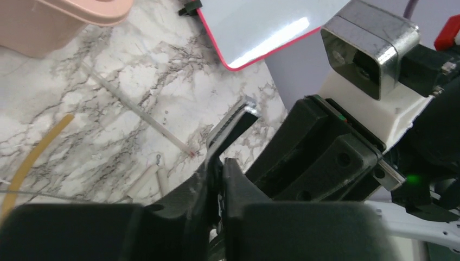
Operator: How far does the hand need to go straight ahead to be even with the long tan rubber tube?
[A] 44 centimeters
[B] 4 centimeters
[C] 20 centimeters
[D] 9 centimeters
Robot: B
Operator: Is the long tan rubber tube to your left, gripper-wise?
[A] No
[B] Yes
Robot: B
